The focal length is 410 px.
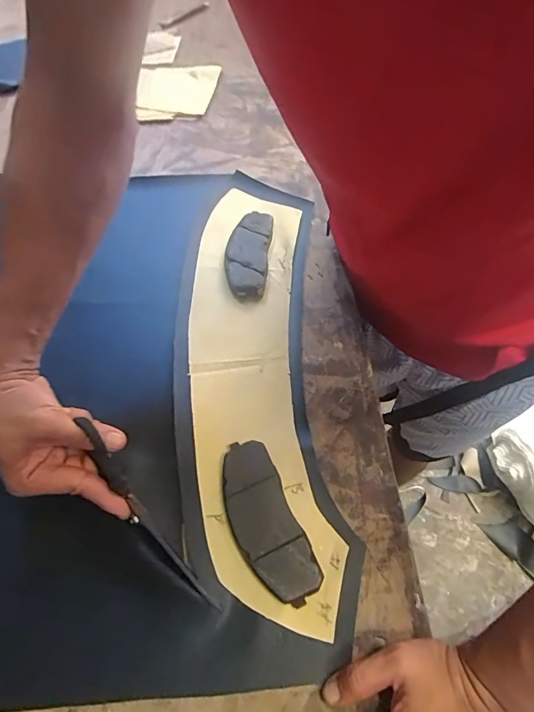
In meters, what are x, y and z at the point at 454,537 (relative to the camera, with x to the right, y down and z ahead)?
(0.548, 0.530, 1.149)

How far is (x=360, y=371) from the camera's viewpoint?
443 mm

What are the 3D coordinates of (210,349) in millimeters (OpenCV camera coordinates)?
(-62, -6, 461)

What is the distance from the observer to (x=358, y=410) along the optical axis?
41.8 cm

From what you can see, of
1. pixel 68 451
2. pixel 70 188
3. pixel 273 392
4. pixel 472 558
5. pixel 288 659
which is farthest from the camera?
pixel 472 558

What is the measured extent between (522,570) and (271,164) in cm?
120.8

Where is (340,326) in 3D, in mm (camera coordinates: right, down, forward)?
(86, -33, 479)

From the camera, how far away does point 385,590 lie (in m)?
0.326

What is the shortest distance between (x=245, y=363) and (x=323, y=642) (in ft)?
0.882

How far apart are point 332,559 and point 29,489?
10.01 inches

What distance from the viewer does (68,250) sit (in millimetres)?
349

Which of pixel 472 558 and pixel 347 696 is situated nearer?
pixel 347 696

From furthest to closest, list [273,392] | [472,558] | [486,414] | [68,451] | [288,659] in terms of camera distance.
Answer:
[472,558], [486,414], [273,392], [68,451], [288,659]

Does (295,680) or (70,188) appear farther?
(70,188)

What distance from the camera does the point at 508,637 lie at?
0.804 ft

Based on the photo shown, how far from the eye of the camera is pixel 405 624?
31.1cm

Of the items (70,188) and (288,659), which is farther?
(70,188)

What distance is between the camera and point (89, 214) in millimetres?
352

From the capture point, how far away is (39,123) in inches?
12.54

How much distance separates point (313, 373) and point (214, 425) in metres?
0.119

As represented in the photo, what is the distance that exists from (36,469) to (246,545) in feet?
0.594

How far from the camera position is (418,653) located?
0.890ft

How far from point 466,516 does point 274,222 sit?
41.68 inches
